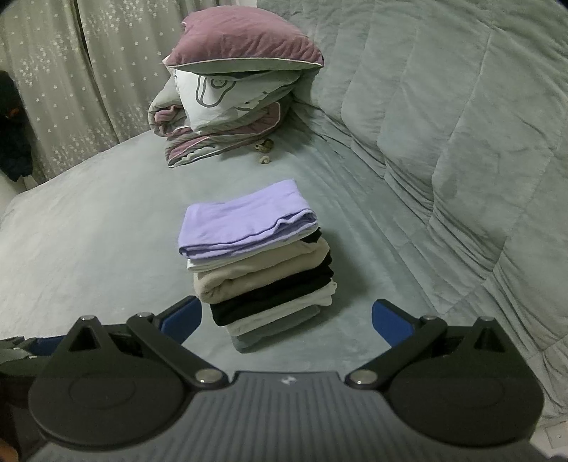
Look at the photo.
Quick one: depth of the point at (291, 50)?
53.5 centimetres.

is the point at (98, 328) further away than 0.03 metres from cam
Yes.

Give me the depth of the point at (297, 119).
79.5 centimetres.

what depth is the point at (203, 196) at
66.5 centimetres.

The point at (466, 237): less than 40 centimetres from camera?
Yes.

